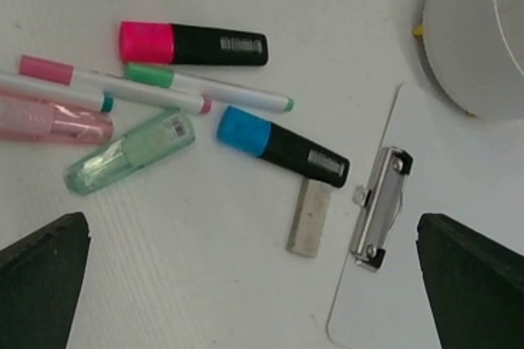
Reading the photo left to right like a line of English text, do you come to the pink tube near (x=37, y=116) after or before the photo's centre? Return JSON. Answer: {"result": "before"}
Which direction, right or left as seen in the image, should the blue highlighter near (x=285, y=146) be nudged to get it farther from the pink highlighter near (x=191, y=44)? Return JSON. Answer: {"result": "right"}
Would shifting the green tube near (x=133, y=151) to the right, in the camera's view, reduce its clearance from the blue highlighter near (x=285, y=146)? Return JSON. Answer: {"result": "yes"}
